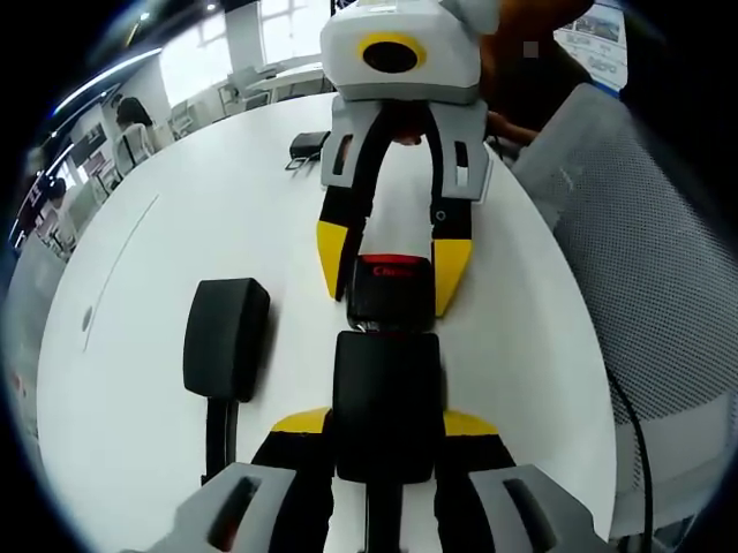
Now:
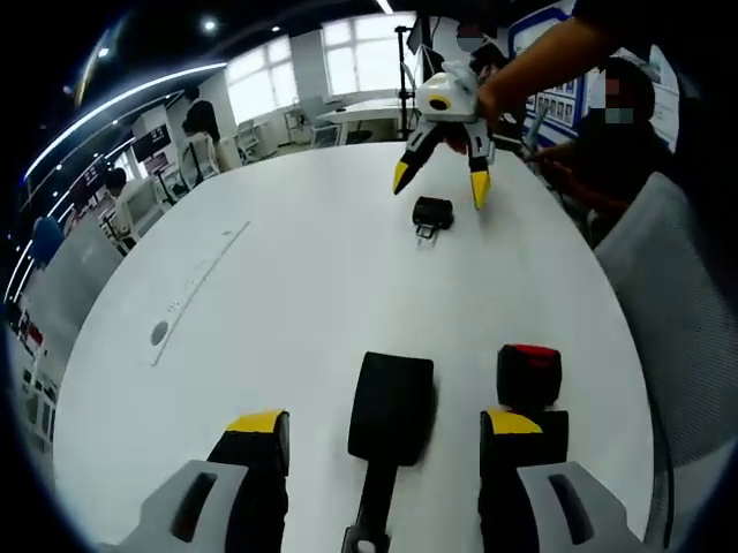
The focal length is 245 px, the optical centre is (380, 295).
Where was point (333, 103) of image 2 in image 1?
[267, 72]
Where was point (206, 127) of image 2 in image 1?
[138, 119]
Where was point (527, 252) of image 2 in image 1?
[418, 168]
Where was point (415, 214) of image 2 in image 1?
[292, 150]
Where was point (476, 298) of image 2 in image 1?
hidden
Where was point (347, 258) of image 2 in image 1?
[224, 204]
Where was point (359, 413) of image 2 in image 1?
[189, 344]
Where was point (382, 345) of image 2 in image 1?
[235, 278]
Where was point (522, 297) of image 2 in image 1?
[401, 210]
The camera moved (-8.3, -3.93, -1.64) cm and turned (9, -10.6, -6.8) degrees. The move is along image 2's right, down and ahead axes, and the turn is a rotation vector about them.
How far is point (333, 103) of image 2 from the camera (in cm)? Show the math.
In image 1: (267, 72)
Lens distortion: too large to triangulate
Depth by eye ≈ 298.5 cm
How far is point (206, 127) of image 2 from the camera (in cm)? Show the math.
In image 1: (138, 119)
Lens distortion: too large to triangulate
Depth by eye ≈ 176.1 cm
